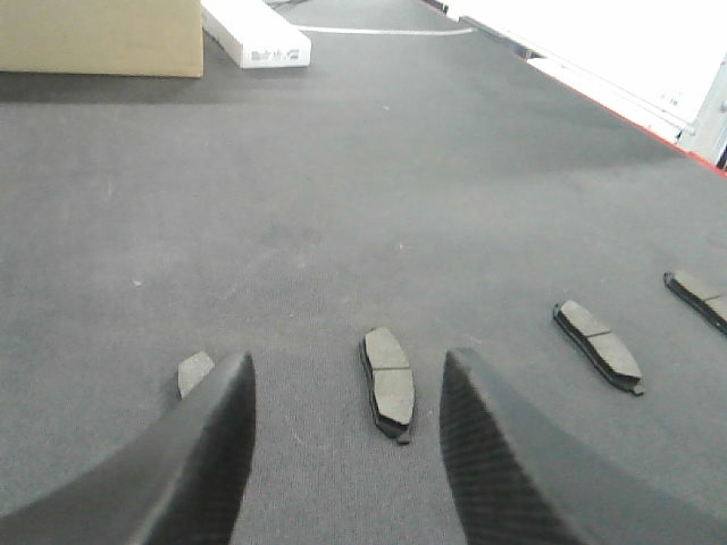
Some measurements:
From the lens, pixel (x=157, y=223) is about 24 inches away.
Between pixel (x=397, y=199) and pixel (x=450, y=59), the one that lies farther from the camera is pixel (x=450, y=59).
Taking depth into account, pixel (x=145, y=519) and pixel (x=450, y=59) are 51 inches apart.
By my estimate, pixel (x=656, y=239) is 28 inches from the camera.
Along the camera's viewing axis, pixel (x=531, y=99) is 43 inches out.
A string stretched from pixel (x=531, y=99) to pixel (x=157, y=223) would measure 31 inches.
Depth-wise, of pixel (x=145, y=519) and pixel (x=18, y=80), the nearer is pixel (x=145, y=519).
